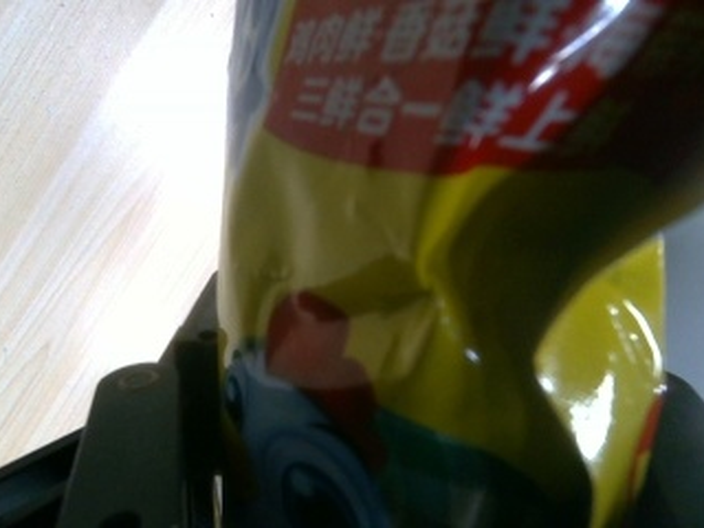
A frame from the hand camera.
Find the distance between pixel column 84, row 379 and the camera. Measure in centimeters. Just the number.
26.4
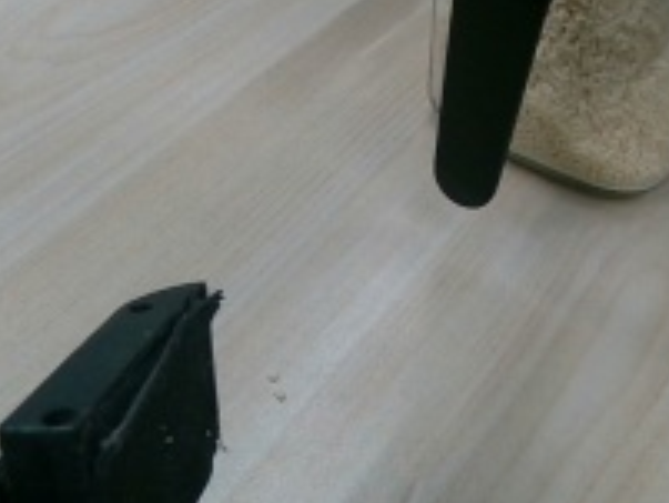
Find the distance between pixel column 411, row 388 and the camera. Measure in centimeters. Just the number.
15.5
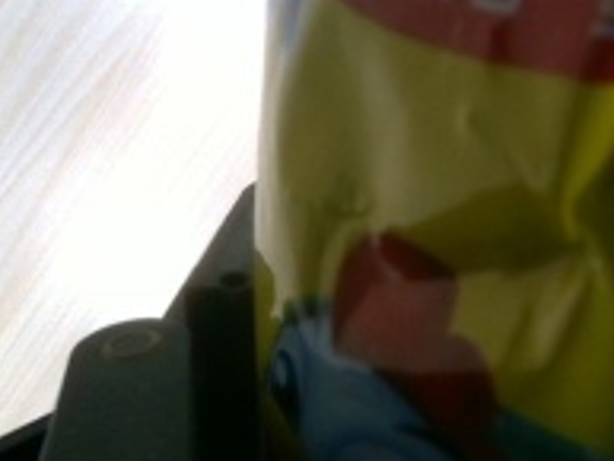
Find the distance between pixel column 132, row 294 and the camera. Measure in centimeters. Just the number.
32.1
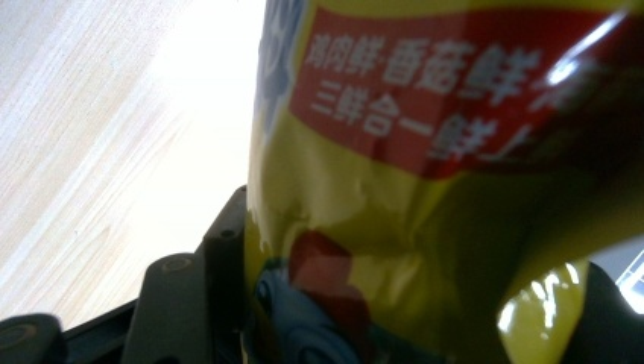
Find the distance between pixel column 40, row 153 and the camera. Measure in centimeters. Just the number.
18.2
